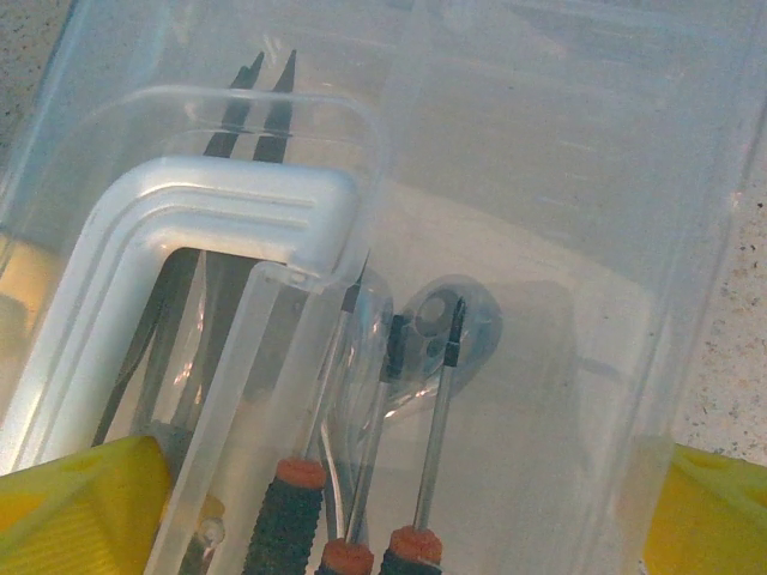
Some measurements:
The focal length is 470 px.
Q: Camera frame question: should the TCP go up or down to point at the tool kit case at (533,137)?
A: Up.
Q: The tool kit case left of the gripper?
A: no
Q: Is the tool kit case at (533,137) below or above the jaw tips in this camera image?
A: In the camera image, the tool kit case at (533,137) is above the jaw tips.
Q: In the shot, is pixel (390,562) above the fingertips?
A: No.
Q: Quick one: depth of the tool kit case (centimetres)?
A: That's 20.3cm.
